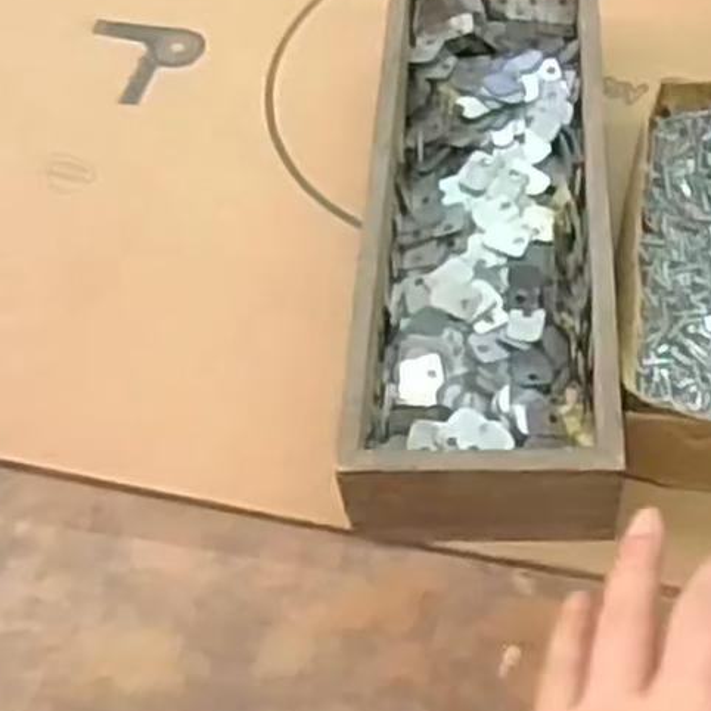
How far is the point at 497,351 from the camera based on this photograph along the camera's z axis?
1.477 ft

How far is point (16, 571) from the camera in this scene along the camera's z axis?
0.472 m

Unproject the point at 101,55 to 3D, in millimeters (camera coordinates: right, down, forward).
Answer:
(-134, -160, 603)

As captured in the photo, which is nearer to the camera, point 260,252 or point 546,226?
point 546,226

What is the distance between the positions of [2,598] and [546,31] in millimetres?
354

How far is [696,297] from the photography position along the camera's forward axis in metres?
0.453

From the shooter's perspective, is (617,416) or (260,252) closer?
(617,416)

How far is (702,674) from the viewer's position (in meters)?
0.289

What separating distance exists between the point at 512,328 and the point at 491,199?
68 mm

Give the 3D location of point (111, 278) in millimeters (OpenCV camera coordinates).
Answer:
(-113, -37, 543)

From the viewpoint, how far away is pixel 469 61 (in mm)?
535

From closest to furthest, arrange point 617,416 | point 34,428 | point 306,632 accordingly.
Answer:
1. point 617,416
2. point 306,632
3. point 34,428

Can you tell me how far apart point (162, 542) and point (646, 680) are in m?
0.233

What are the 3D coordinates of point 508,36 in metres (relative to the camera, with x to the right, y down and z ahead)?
(0.076, -0.160, 0.546)

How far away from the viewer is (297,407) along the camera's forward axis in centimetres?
51.3

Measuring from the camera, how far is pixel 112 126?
577 mm

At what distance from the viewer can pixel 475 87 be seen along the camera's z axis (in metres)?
0.522

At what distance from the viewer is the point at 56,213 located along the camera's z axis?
0.554 m

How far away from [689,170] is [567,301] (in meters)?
0.089

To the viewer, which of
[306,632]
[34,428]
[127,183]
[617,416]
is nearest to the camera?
[617,416]

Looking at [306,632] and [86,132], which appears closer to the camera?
[306,632]

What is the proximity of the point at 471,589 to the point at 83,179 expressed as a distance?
278 millimetres

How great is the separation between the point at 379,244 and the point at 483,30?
168mm
